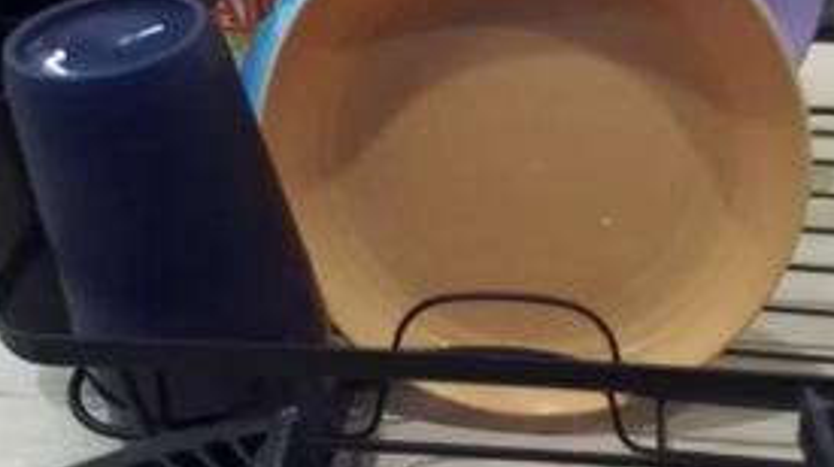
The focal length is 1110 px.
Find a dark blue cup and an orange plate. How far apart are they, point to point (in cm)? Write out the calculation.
Dark blue cup: pixel (156, 189), depth: about 27.9 cm
Orange plate: pixel (535, 113), depth: about 36.2 cm
Difference across the image: about 10.1 cm
Depth difference = 36.2 - 27.9 = 8.3 cm
Straight-line distance = sqrt(difference across the image^2 + depth difference^2) = sqrt(10.1^2 + 8.3^2) = 13.1 cm
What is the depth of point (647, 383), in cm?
28.0
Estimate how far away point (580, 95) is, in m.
0.359
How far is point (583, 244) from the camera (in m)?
0.376
